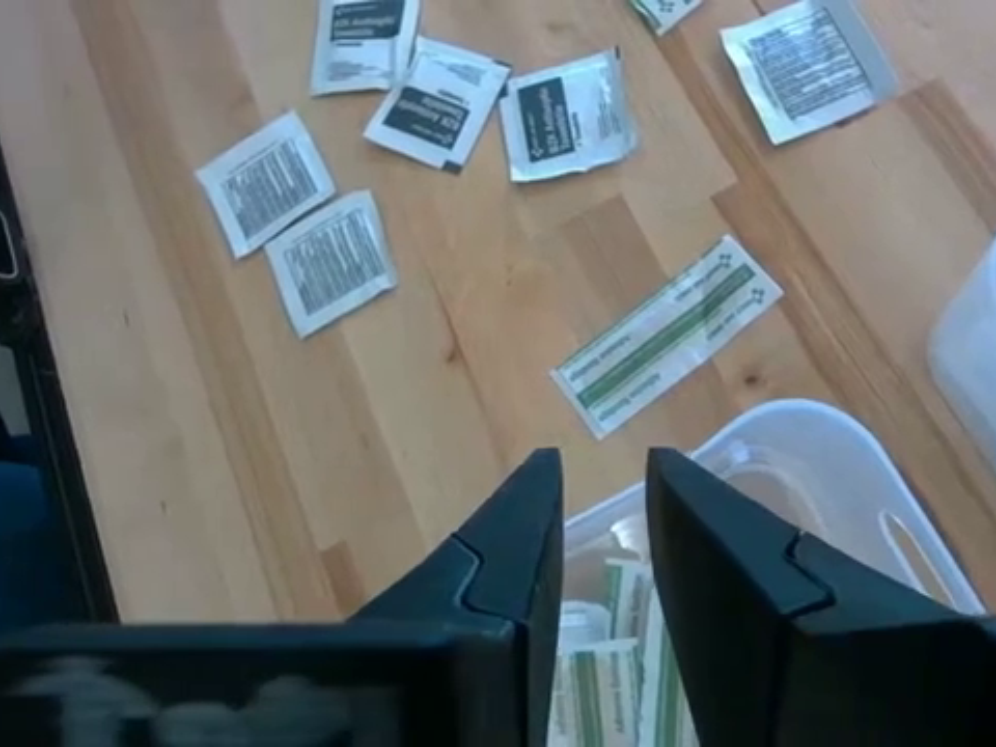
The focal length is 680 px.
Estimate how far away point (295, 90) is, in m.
0.32
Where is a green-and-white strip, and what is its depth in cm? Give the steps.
Pixel: (638, 360)
Opposite edges: (576, 407), (759, 264)
Size in the image = sqrt((759 - 576)^2 + (407 - 264)^2) = 232 px
True size ≈ 9.0 cm
Distance from the camera = focal length * true size / size in the image = 680 * 9.0 / 232 = 26.4 cm
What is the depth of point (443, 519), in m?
0.27
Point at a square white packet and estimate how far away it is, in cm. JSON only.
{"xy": [357, 54], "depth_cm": 31.9}
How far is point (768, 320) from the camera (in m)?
0.26
